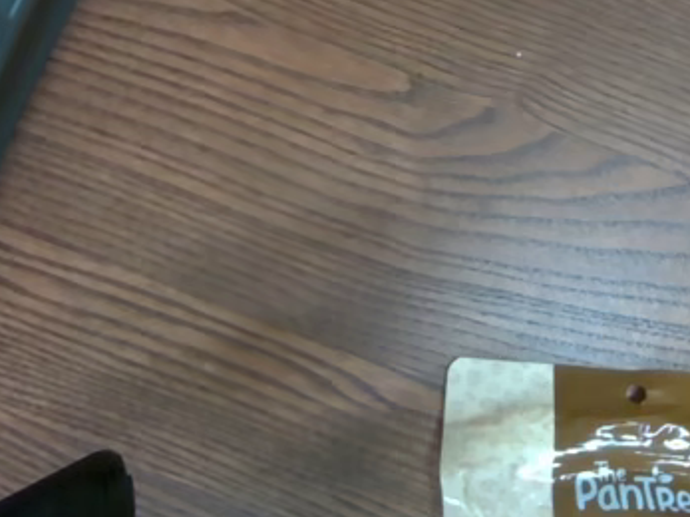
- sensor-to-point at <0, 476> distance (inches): 11.1
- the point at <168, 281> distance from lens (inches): 11.2
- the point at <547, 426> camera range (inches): 9.6
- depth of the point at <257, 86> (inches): 11.4
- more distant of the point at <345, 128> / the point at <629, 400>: point at <345, 128>
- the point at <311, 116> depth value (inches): 11.3
